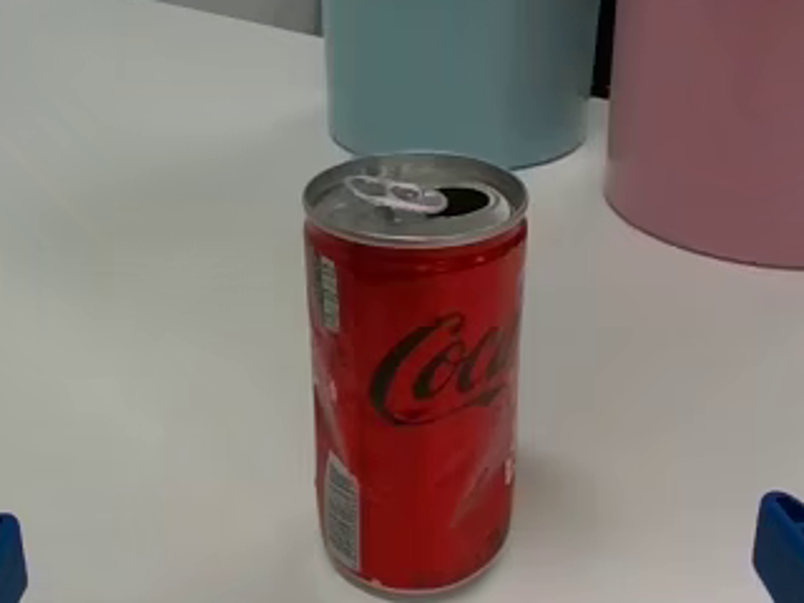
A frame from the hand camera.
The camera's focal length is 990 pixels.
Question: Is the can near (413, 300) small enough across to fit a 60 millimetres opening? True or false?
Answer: true

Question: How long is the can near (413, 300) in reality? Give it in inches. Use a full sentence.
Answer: The length of the can near (413, 300) is about 4.3 inches.

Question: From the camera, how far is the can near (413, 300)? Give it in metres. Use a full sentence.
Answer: Looking through the camera, the can near (413, 300) is about 0.213 metres away.

